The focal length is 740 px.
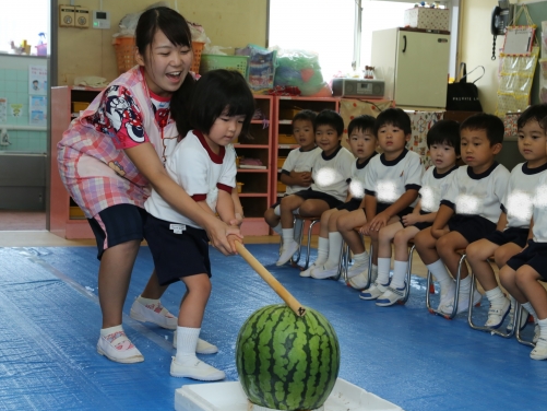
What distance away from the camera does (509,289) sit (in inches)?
120

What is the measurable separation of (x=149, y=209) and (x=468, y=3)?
602cm

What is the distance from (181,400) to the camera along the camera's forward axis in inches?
81.5

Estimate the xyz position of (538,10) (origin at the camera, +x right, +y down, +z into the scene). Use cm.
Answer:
(242, -178, 676)

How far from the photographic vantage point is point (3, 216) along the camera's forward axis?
735 centimetres

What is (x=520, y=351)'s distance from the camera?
299 cm

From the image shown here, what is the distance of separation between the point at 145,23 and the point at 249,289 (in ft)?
5.95

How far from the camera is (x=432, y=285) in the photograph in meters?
4.23

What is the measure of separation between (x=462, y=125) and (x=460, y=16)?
449cm

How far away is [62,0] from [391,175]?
3.50m

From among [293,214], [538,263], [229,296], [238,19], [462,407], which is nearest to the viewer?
[462,407]

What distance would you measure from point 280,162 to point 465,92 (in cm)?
217

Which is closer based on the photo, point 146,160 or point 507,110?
point 146,160

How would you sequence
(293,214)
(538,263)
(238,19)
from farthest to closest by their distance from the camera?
(238,19)
(293,214)
(538,263)

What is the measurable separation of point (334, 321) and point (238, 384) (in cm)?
128

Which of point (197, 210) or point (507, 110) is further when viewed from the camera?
point (507, 110)

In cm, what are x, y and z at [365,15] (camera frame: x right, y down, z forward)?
(92, -190, 745)

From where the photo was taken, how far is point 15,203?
319 inches

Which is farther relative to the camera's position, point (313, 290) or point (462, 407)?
point (313, 290)

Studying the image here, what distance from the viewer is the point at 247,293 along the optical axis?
3.85m

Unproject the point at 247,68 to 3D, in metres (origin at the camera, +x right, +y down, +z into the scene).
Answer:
(-0.22, -1.16, 6.26)

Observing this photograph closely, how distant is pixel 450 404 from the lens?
89.7 inches

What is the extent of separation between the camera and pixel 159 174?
2.44 meters
